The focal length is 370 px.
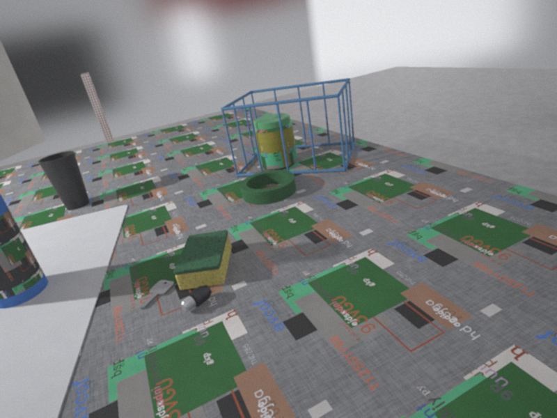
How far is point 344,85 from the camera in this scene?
0.706 metres

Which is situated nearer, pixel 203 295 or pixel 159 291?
pixel 203 295

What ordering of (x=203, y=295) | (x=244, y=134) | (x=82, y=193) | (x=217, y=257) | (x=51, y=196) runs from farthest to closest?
(x=244, y=134) > (x=51, y=196) > (x=82, y=193) > (x=217, y=257) > (x=203, y=295)

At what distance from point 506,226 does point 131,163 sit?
0.893m

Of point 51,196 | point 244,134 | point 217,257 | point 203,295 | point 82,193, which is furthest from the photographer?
point 244,134

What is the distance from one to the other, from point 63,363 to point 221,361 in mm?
165

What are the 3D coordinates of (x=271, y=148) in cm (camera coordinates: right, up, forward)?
(-1.5, 12.2, 74.3)

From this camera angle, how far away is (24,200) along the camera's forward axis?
2.844 ft

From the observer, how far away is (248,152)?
914mm

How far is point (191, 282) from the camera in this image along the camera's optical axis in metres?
0.441

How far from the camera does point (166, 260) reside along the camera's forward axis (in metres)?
0.517

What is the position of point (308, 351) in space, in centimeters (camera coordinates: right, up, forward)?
(2.7, -12.9, 33.3)

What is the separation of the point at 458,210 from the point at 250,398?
0.375 metres

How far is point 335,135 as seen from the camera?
925 millimetres

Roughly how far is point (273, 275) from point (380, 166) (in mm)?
357

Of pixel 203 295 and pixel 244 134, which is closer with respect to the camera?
pixel 203 295

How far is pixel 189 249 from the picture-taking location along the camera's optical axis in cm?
47.5

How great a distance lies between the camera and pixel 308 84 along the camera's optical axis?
80.2 centimetres

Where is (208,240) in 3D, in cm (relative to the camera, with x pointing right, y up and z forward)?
(-9.3, -4.1, 48.9)

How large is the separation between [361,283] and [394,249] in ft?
0.247

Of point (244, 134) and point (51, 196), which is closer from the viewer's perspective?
point (51, 196)

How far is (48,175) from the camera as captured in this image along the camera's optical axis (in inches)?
28.41

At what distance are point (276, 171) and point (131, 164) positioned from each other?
50.4cm
